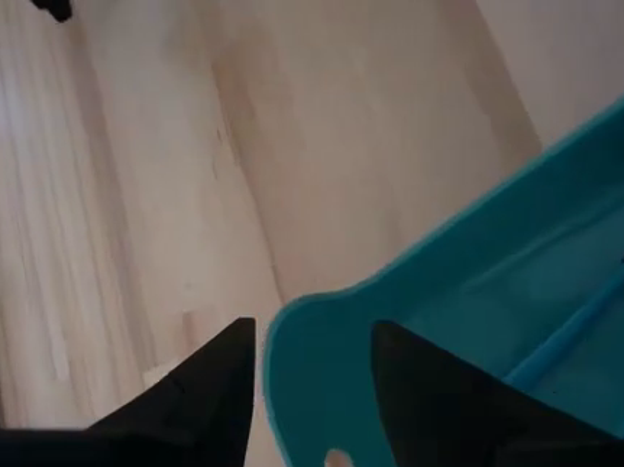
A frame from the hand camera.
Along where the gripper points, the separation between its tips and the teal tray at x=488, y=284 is 0.075 m.
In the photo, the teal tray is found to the right of the gripper.
